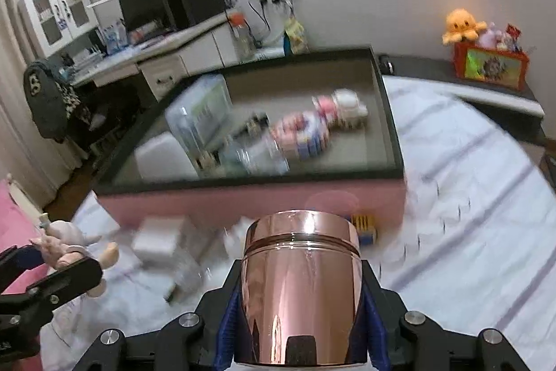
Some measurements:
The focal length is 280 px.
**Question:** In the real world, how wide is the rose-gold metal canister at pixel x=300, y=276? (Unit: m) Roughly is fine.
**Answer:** Around 0.04 metres, I'd say.

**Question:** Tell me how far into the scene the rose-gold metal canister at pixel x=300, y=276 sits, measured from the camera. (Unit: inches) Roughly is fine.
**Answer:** It's roughly 3 inches from the lens.

